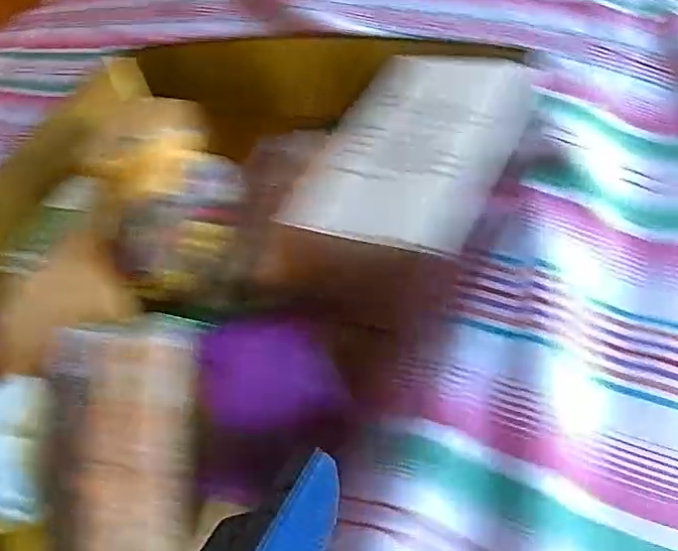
the point at (245, 352) z distance from camera ... 18.9 cm
the point at (187, 523) z distance from camera ... 17.4 cm
the point at (507, 368) z distance from camera ... 19.8 cm
